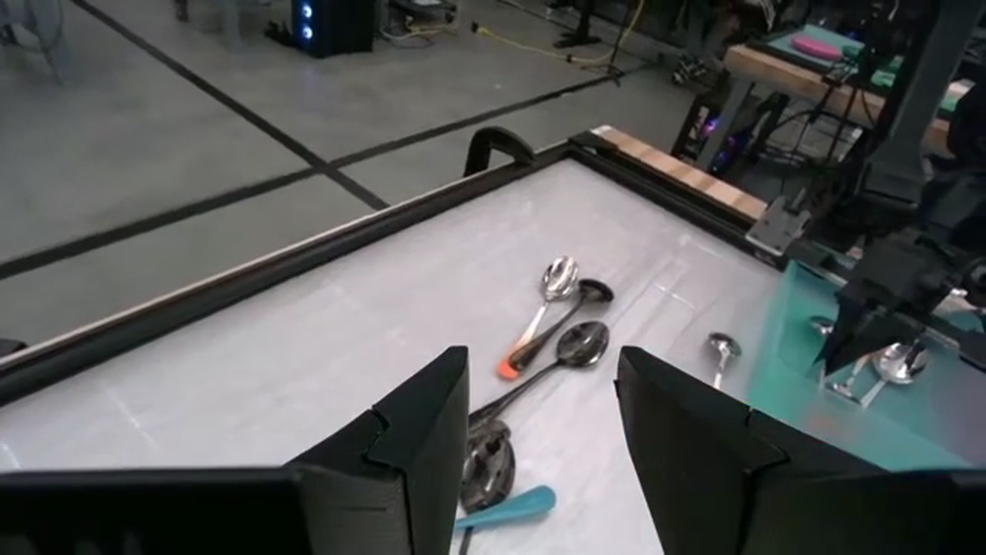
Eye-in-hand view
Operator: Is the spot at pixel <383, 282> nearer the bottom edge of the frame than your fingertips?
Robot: no
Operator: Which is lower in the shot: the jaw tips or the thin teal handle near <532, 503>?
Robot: the thin teal handle near <532, 503>
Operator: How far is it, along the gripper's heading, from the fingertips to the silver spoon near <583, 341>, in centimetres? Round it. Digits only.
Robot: 31
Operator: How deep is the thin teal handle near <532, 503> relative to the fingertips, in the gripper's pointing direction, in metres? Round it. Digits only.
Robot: 0.16
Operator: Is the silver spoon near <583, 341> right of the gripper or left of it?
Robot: right
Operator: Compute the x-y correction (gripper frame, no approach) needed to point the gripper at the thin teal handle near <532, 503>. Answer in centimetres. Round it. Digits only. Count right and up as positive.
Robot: (1, -19)
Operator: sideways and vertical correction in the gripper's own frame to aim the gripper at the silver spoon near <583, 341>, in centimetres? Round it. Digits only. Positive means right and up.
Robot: (6, -15)
